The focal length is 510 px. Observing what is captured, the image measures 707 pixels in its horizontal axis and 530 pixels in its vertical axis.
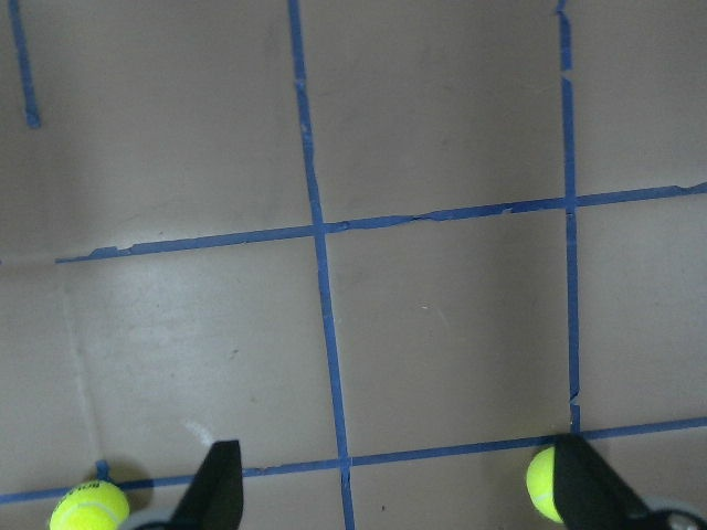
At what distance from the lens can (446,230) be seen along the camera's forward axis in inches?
19.07

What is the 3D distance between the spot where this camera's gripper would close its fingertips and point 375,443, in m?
0.383

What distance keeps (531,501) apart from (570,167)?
34.7cm

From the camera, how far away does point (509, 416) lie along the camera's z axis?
1.704 feet

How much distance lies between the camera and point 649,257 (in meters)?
0.493

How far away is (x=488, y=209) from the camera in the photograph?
1.581 ft

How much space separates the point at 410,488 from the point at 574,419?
18.4 centimetres

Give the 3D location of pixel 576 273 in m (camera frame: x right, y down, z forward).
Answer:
(0.209, 0.011, 0.495)

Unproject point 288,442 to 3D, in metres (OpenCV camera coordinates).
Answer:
(-0.072, 0.184, 0.520)

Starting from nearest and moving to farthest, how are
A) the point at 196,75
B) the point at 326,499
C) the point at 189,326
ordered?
the point at 196,75 → the point at 189,326 → the point at 326,499

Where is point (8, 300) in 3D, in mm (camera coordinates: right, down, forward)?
(-338, 38, 489)

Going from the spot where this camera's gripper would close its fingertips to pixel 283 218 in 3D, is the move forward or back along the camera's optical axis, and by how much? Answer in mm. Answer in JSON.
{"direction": "forward", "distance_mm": 320}

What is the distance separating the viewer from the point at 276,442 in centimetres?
51.9

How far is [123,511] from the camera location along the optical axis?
0.493 meters

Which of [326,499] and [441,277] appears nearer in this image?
[441,277]

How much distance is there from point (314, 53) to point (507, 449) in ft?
1.417

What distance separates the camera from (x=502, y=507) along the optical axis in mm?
537

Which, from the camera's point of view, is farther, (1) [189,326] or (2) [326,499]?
(2) [326,499]

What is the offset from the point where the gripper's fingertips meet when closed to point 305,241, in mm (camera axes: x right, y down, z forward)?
(-63, -79, 324)

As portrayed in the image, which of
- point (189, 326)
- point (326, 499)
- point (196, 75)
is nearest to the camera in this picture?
point (196, 75)

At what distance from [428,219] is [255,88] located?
0.647 ft

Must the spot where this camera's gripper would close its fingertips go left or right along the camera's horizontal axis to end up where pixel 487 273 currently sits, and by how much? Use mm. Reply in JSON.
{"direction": "right", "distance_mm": 112}

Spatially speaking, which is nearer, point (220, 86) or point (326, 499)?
point (220, 86)

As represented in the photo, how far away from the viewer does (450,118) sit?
1.531 feet

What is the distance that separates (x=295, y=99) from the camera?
46.1cm

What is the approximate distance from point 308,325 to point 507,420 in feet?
0.737

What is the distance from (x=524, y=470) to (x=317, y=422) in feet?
0.724
